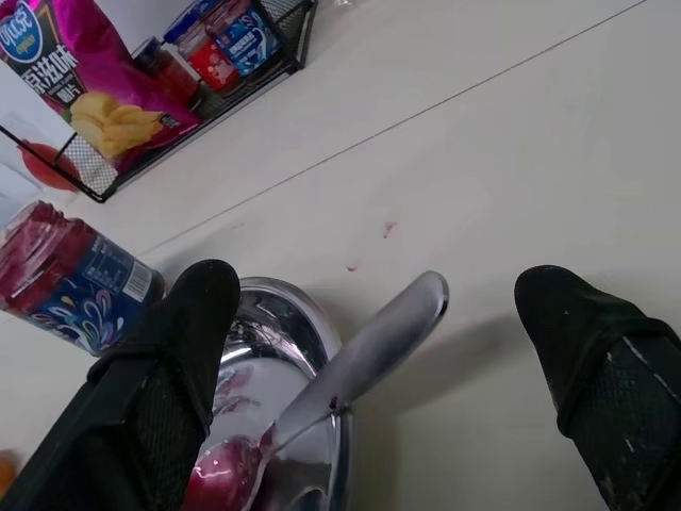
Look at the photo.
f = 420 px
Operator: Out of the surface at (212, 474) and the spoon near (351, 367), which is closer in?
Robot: The closer one is the spoon near (351, 367).
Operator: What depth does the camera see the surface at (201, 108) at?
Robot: Around 48.5 centimeters.
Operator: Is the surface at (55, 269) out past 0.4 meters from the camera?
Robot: no
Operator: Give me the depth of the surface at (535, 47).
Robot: About 20.2 centimeters.
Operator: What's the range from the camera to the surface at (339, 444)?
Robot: Its depth is about 9.8 centimeters.
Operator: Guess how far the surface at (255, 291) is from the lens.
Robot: Looks like 14.8 centimeters.
